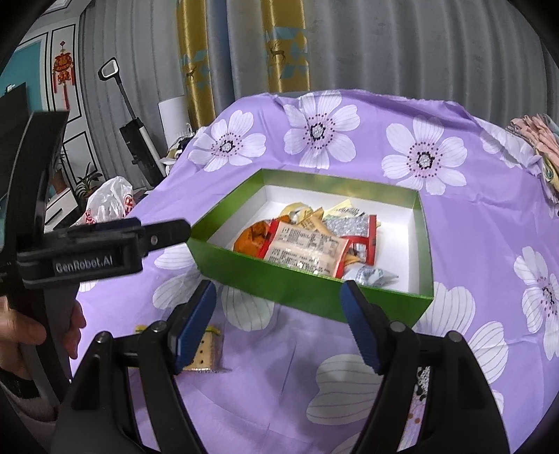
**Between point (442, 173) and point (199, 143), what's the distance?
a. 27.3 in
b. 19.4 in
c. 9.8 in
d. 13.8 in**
a.

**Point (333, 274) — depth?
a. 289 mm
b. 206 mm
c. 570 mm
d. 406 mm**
b.

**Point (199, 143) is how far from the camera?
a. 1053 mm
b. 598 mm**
b.

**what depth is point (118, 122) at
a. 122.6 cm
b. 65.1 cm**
a.

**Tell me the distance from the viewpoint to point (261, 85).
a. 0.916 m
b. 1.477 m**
a.

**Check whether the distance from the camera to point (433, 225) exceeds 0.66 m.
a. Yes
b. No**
b.

